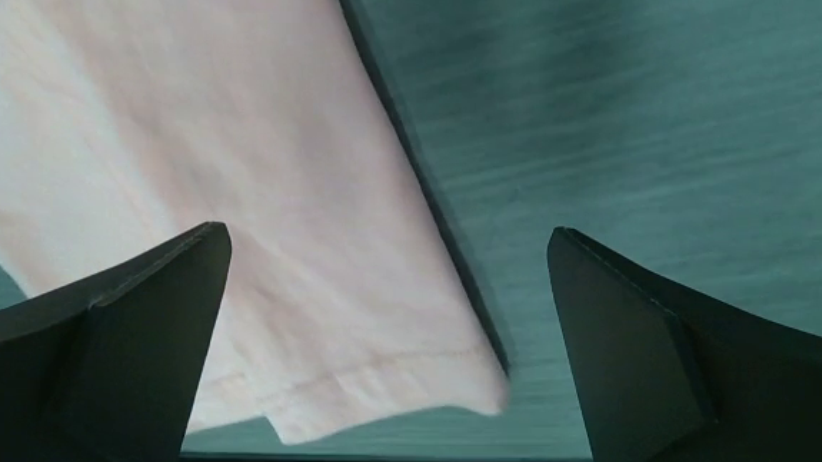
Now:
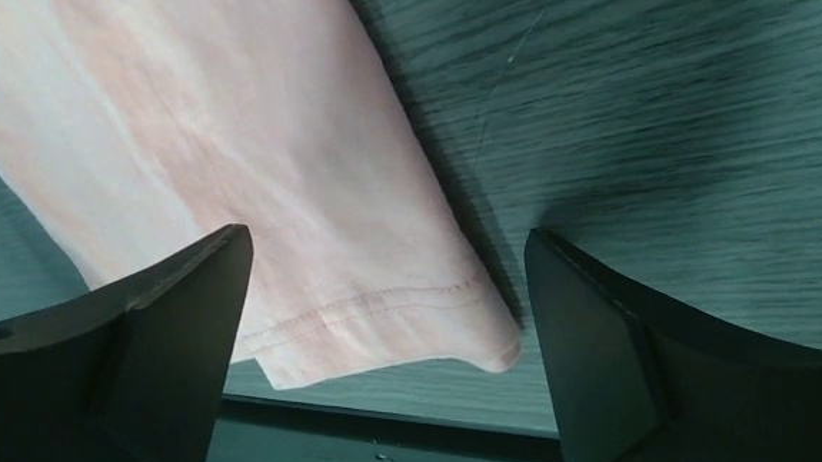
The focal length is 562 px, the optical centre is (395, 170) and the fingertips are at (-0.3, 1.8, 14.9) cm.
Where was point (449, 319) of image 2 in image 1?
[455, 376]
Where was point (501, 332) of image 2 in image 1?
[498, 384]
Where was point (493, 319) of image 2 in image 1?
[493, 374]
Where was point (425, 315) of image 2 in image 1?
[432, 373]
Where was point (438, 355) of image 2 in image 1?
[440, 404]
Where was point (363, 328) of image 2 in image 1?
[375, 386]
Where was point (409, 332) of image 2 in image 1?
[416, 387]
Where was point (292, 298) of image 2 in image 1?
[310, 363]
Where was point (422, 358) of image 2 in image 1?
[425, 407]
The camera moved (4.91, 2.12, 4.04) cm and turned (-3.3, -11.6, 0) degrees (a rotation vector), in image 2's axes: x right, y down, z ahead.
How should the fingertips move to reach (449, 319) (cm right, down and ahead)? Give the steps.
In image 1: (455, 376)
Lens distortion: small
With the camera's turn undone = (455, 376) rotated by (3.3, 11.6, 0) degrees = (572, 348)
Parallax in x = 572 - 449 = 123 px
Pixels from centre = 572 - 395 = 177 px
Depth = (focal length × move right - pixels from centre × move ahead) / parallax = (562 × 4.91 - 177 × 4.04) / 123 = (2759.42 - 715.08) / 123 = 2044.34 / 123 = 16.6 cm
Right of the camera = (x - centre x) × depth / focal length = (449 - 395) × 16.6 / 562 = 1.6 cm
Down from the camera = (y - centre y) × depth / focal length = (319 - 170) × 16.6 / 562 = 4.4 cm
Offset = (right, down, depth) - fingertips = (1.6, 4.4, 16.6) - (-0.3, 1.8, 14.9) = (1.9, 2.6, 1.7) cm
Between the fingers? no
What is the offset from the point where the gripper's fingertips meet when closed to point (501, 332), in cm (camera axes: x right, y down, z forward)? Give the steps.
In image 1: (498, 384)
Lens distortion: small
With the camera's turn undone = (498, 384) rotated by (3.3, 11.6, 0) degrees = (618, 359)
Parallax in x = 618 - 501 = 117 px
Pixels from centre = 618 - 395 = 223 px
Depth = (focal length × move right - pixels from centre × move ahead) / parallax = (562 × 4.91 - 223 × 4.04) / 117 = (2759.42 - 900.92) / 117 = 1858.5 / 117 = 15.9 cm
Right of the camera = (x - centre x) × depth / focal length = (501 - 395) × 15.9 / 562 = 3.0 cm
Down from the camera = (y - centre y) × depth / focal length = (332 - 170) × 15.9 / 562 = 4.6 cm
Offset = (right, down, depth) - fingertips = (3.0, 4.6, 15.9) - (-0.3, 1.8, 14.9) = (3.3, 2.8, 1.0) cm
Between the fingers? no
